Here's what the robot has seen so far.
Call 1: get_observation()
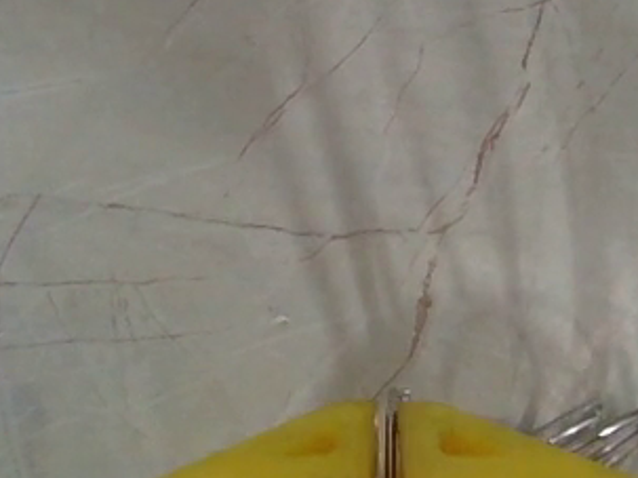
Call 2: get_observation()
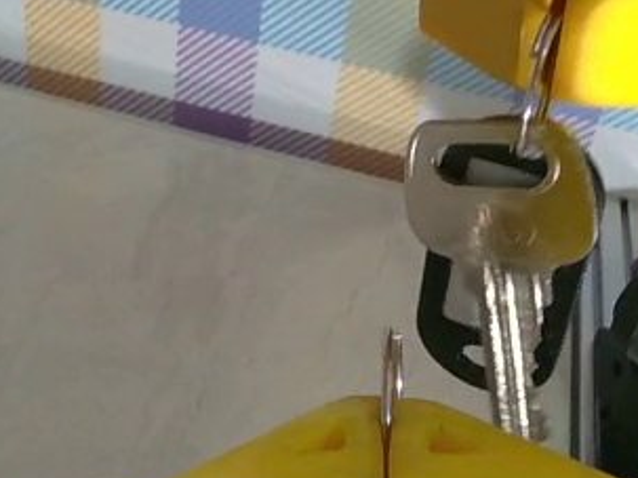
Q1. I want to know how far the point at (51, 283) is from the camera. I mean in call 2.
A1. 642 mm

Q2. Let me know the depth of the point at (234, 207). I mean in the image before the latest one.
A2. 104 mm

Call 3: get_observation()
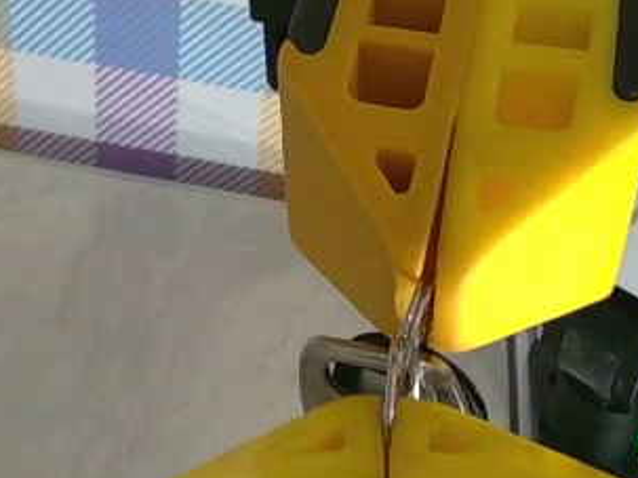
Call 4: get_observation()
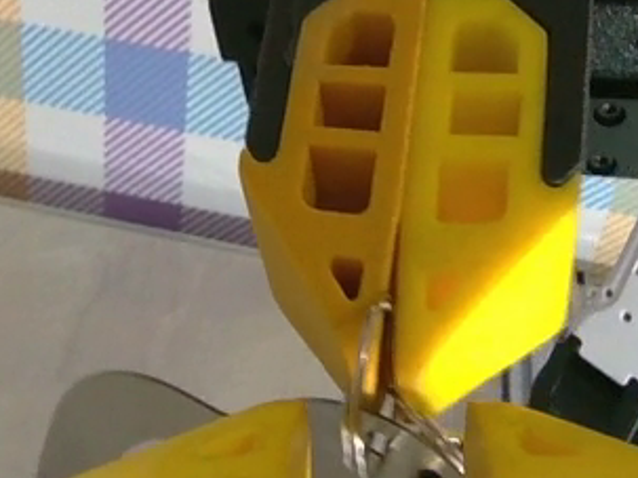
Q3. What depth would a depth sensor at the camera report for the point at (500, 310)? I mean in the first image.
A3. 111 mm

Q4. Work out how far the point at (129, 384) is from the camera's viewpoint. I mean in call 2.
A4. 575 mm

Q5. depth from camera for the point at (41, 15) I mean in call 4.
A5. 829 mm

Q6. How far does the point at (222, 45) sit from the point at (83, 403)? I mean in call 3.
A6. 383 mm

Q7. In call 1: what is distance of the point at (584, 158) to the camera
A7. 113 mm

